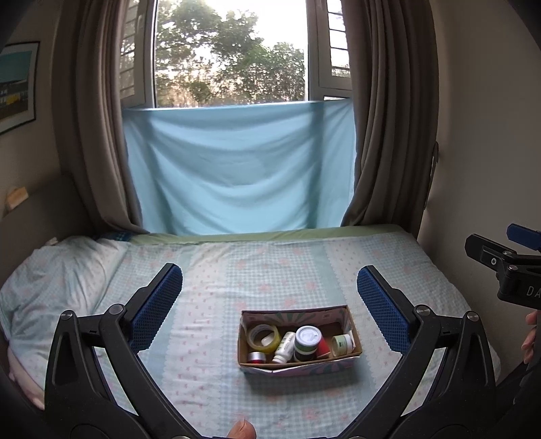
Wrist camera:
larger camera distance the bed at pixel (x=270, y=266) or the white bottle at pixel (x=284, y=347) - the bed
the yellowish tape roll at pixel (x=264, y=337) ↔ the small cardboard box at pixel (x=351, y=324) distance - 25.9 cm
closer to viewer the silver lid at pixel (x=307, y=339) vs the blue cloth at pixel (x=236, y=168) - the silver lid
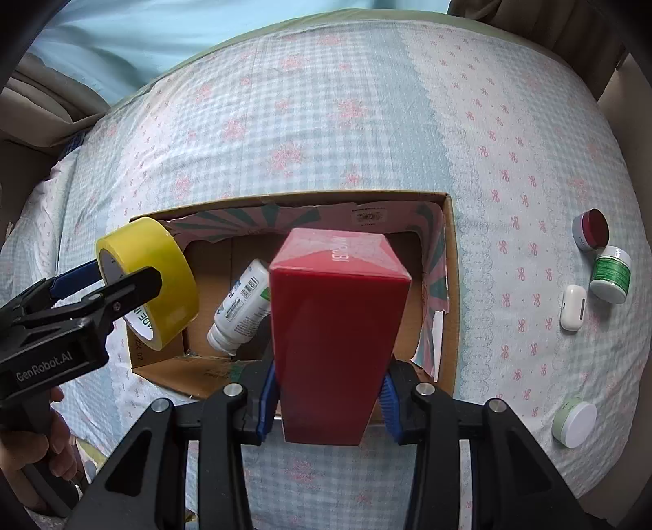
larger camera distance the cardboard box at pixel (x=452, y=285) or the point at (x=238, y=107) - the point at (x=238, y=107)
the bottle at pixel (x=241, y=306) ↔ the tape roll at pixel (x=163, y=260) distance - 10.6 cm
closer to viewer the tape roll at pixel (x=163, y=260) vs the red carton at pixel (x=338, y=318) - the red carton
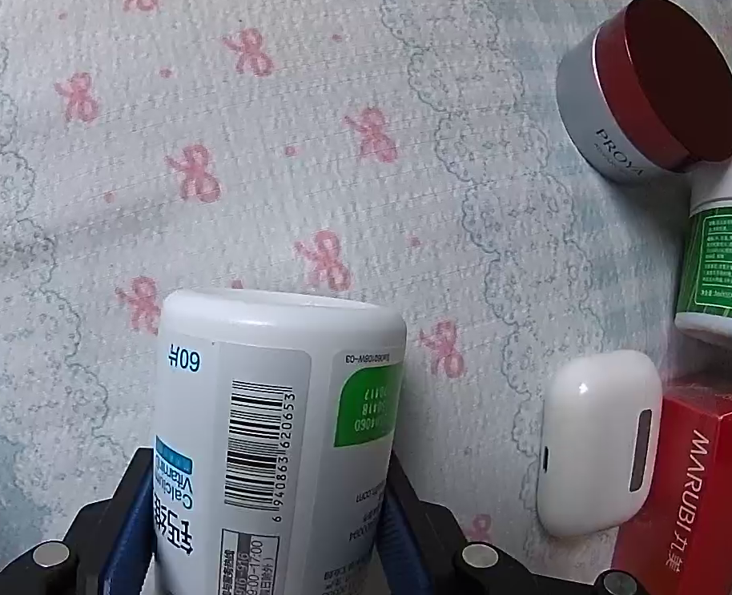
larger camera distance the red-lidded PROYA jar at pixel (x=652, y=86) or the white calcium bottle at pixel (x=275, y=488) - the red-lidded PROYA jar
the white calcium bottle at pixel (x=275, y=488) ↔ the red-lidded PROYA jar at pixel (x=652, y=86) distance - 13.2 cm
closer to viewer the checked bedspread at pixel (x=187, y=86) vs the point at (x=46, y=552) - the point at (x=46, y=552)
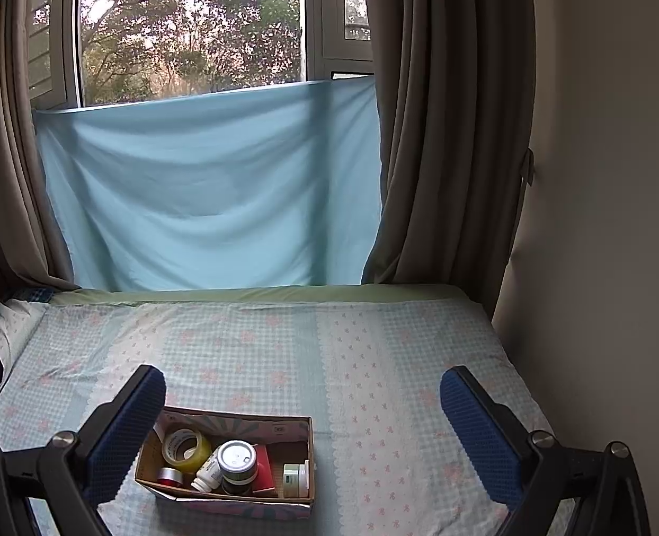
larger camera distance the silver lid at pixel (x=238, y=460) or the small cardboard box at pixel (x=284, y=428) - the small cardboard box
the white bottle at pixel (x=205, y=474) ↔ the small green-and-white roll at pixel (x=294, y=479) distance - 16.7 cm
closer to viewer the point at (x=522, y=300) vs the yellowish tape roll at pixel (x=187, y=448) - the yellowish tape roll at pixel (x=187, y=448)
